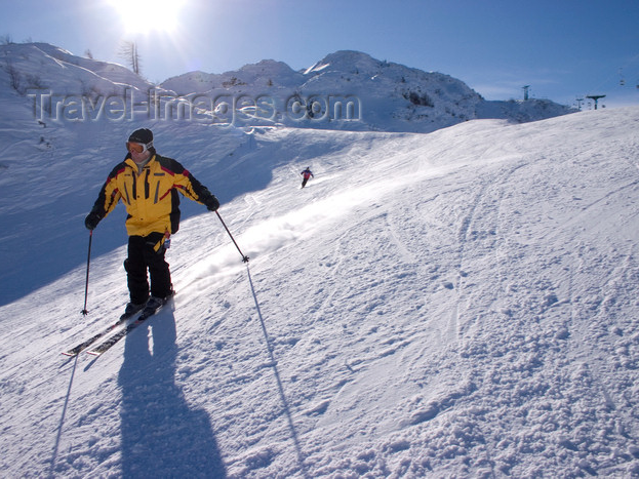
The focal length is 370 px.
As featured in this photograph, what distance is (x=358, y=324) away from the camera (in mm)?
2619

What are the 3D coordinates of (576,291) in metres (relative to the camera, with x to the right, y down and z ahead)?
(1.77, 0.36, 2.49)

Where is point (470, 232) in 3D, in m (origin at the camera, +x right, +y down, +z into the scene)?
(1.48, -0.07, 3.58)

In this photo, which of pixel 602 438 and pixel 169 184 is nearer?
pixel 602 438

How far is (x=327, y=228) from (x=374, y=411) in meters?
3.05

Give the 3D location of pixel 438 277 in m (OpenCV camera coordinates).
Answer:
(0.97, 0.31, 2.97)

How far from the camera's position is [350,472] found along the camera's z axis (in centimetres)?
164

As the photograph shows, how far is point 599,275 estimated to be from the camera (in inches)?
102

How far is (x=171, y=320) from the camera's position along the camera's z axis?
11.2ft

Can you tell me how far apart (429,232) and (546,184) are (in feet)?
5.42

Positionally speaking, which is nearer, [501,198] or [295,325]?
[295,325]

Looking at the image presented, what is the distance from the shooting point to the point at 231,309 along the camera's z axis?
10.7ft

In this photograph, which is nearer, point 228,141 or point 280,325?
point 280,325

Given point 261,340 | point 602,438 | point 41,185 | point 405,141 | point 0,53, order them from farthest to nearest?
point 0,53 → point 405,141 → point 41,185 → point 261,340 → point 602,438

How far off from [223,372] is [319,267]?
1473 millimetres

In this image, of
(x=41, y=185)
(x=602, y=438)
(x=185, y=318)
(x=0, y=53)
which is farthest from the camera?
(x=0, y=53)

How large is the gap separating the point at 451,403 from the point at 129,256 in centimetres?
340

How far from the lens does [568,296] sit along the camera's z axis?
245 cm

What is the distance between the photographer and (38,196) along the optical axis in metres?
10.5

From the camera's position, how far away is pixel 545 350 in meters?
2.07

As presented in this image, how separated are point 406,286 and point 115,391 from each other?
2222 millimetres

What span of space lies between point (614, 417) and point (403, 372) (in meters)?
0.98

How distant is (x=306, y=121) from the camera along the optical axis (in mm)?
22469
